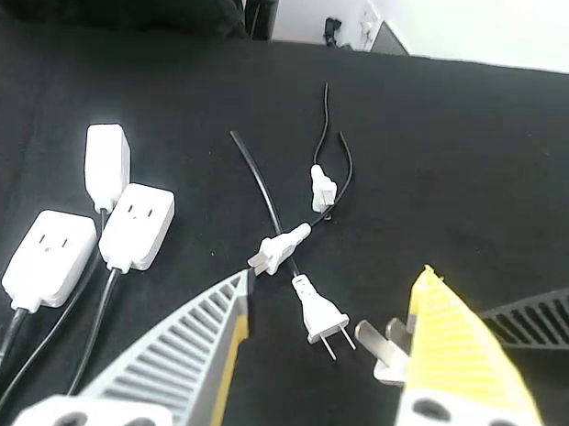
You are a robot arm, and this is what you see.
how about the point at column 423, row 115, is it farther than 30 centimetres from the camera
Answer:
yes
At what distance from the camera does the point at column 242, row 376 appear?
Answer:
21.5 centimetres
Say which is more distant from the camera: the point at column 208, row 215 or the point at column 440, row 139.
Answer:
the point at column 440, row 139
